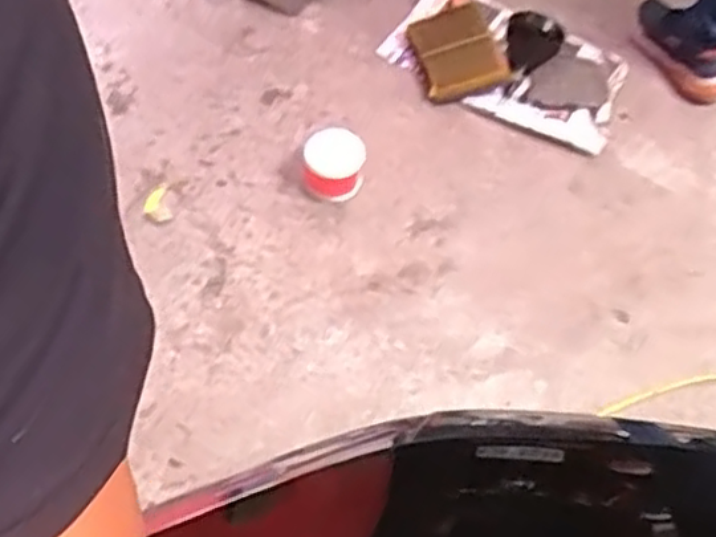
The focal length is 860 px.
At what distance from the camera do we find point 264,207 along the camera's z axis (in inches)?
69.31

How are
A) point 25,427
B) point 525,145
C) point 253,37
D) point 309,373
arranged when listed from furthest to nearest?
1. point 253,37
2. point 525,145
3. point 309,373
4. point 25,427

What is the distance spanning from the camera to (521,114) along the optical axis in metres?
1.90

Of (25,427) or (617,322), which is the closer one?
(25,427)

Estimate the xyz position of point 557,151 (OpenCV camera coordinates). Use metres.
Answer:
(0.411, -0.238, 1.836)

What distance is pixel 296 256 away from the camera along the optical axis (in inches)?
65.00

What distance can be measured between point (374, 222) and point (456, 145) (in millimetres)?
307

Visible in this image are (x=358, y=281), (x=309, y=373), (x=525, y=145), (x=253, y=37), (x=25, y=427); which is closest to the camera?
(x=25, y=427)

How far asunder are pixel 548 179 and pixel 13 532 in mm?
1709

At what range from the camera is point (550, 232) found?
1.74 meters

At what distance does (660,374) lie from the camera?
157.8 cm

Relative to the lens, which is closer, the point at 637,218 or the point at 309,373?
the point at 309,373

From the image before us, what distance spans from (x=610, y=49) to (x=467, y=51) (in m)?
0.35

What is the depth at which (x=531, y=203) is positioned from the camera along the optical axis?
1801 millimetres

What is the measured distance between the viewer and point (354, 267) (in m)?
1.65

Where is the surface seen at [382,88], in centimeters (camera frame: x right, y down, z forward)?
(5.2, -40.2, 197.4)

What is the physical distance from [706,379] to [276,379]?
0.75 m

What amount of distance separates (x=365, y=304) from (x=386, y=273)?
0.322ft

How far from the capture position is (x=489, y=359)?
58.96 inches

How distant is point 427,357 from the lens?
152.1 cm

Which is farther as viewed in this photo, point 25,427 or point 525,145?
point 525,145

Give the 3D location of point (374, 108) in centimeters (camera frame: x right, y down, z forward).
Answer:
(3.4, -34.9, 192.1)

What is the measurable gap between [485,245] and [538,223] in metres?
0.12
